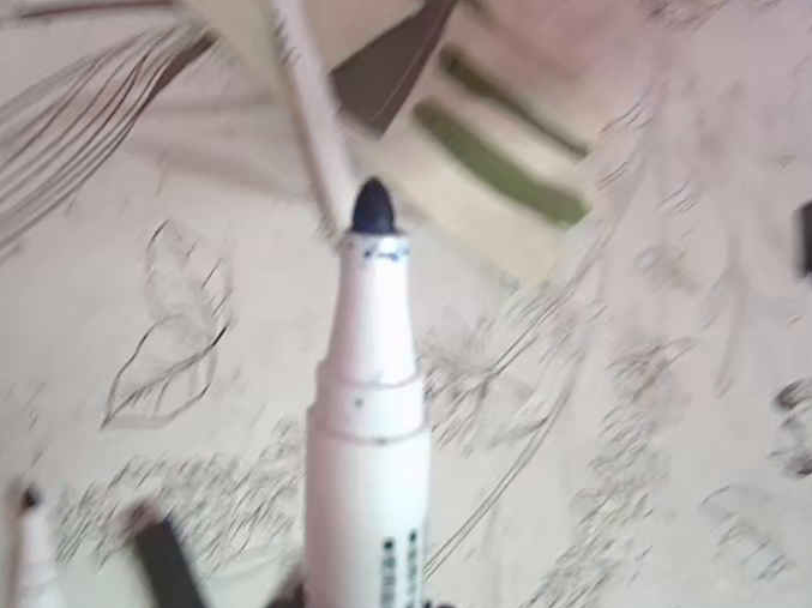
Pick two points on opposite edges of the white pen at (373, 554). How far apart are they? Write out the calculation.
Physical size ≈ 1.2 cm
Edge pixels: (305, 552), (423, 556)
Size in the image = √((423 − 305)² + (556 − 552)²) = 118 px
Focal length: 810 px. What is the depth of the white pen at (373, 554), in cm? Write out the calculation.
Distance = focal length × physical size / size in the image = 810 × 1.2 / 118 = 8.2 cm
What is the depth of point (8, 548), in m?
0.222
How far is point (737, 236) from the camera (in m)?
0.409
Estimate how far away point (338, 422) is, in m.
0.083
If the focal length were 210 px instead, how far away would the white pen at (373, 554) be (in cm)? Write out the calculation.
Distance = focal length × physical size / size in the image = 210 × 1.2 / 118 = 2.1 cm
